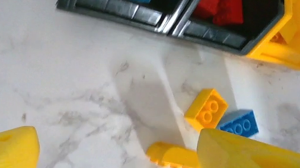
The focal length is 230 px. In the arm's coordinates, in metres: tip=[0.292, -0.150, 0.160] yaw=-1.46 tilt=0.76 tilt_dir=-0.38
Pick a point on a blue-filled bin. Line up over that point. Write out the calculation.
Blue-filled bin: pixel (128, 9)
Going straight down, the gripper lands at: (58, 115)
Gap right in the image ≈ 0.057 m
Gap up in the image ≈ 0.104 m
Image right, in the arm's axes = (cos(yaw), sin(yaw)) = (cos(-1.46), sin(-1.46)) = (0.111, -0.994)
Image up, in the arm's axes = (-sin(yaw), cos(yaw)) = (0.994, 0.111)
Move = gap right × image right + gap up × image up = 0.057 × (0.111, -0.994) + 0.104 × (0.994, 0.111) = (0.110, -0.045) m
Goal = tip + move = (0.292, -0.150) + (0.110, -0.045) = (0.402, -0.195) m
Length of the move = √(0.110² + (-0.045)²) = 0.119 m
Lined up before the move (within 0.02 m)? 0.119 ≥ 0.02, so no
